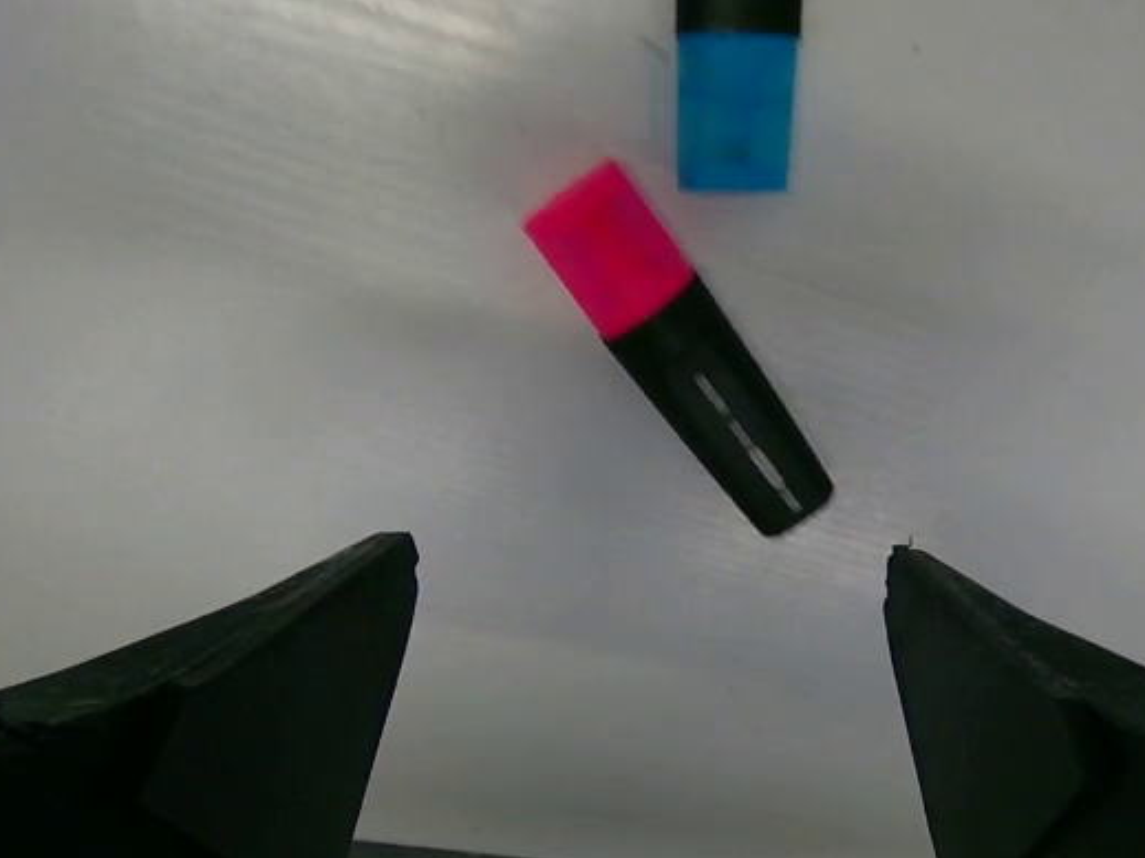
Along the camera's viewing axis, the pink-capped highlighter is 19.0 cm out.
The breadth of the pink-capped highlighter is about 2.6 cm.
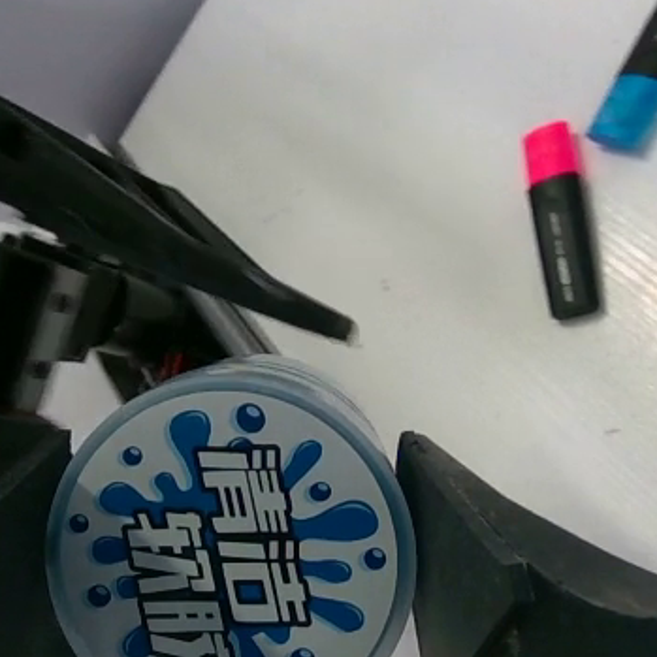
Along the camera's viewing axis, the pink-capped highlighter is 38.0 cm out.
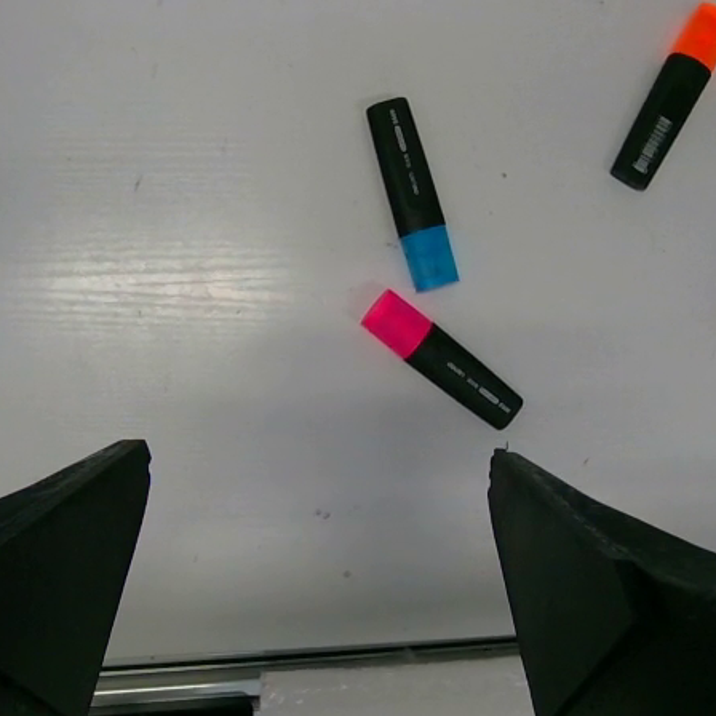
Along the camera's viewing axis, the orange-capped highlighter near (x=683, y=79) is 35.0 cm out.
